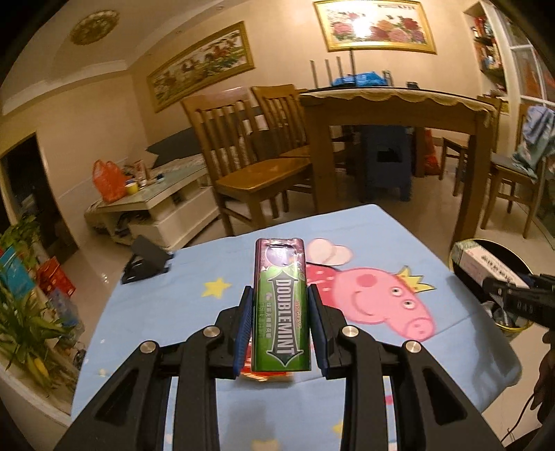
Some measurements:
(1) Is the low white TV stand at less than 260 cm from the camera? Write 1 for yes and 0 for no.
Solution: 1
(2) the depth at the green Doublemint gum pack (centimetres)?
Solution: Roughly 10.2 cm.
(3) between the point at x=153, y=101 and the tall wooden dining table at x=392, y=103 which is further from camera
Solution: I think the point at x=153, y=101.
(4) Compute the depth of the black folded stand in camera coordinates. Report lengths in centimetres.
Solution: It's about 41.6 cm away.
(5) Report the depth value at the point at x=443, y=126. Report lengths in centimetres.
Solution: It's about 53.4 cm away.
(6) At what distance from the camera does the point at x=179, y=313 appear (centimetres)?
Solution: It's roughly 29.8 cm from the lens.
